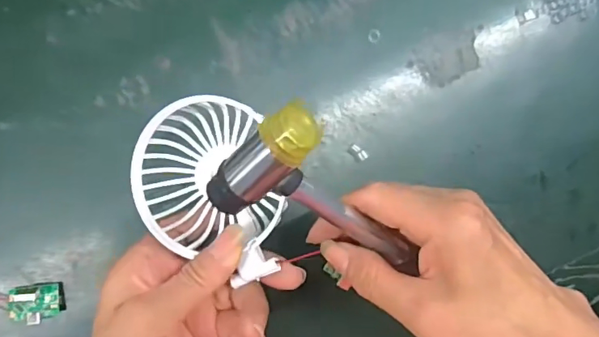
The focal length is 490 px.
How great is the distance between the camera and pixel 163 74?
1.096 feet

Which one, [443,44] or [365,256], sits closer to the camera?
[365,256]

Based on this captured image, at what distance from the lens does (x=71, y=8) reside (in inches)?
12.94

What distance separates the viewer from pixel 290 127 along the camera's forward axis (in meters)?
0.208

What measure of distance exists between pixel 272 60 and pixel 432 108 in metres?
0.120

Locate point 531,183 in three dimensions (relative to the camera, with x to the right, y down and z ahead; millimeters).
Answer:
(168, 11, 359)

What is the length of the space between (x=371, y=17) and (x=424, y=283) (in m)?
0.204

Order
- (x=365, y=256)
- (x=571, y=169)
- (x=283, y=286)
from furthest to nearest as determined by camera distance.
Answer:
(x=571, y=169)
(x=283, y=286)
(x=365, y=256)

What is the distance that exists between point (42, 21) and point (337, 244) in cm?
24.4

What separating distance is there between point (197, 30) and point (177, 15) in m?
0.017

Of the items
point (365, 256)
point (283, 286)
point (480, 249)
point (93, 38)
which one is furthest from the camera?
point (93, 38)

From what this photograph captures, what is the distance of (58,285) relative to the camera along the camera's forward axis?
32.0 cm

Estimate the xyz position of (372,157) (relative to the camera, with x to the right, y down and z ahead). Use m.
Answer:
(0.052, -0.008, 0.352)

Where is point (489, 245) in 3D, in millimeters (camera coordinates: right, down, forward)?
(84, 34, 219)

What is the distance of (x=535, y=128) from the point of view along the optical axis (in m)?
0.368

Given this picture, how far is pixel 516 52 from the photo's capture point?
366 millimetres

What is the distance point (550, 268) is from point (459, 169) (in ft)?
0.322

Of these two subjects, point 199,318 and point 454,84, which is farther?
point 454,84

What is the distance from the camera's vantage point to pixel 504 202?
0.355 metres

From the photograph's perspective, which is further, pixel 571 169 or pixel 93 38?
pixel 571 169

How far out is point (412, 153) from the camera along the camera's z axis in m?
0.356

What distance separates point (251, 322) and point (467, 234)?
0.369ft

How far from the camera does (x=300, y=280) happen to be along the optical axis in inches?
10.81
